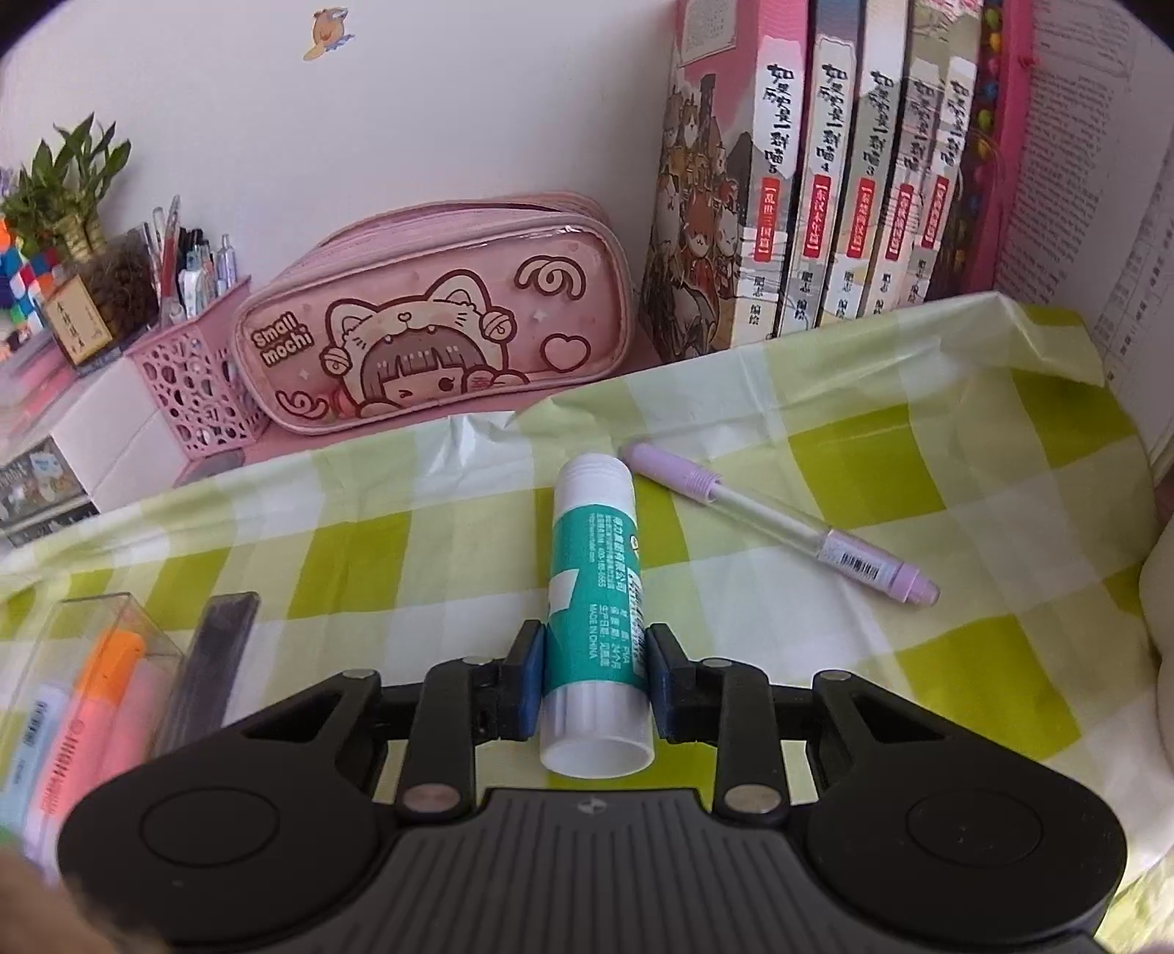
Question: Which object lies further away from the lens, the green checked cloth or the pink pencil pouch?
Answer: the pink pencil pouch

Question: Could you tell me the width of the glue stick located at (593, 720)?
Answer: 0.023 m

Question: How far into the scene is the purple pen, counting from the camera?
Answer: 0.169 m

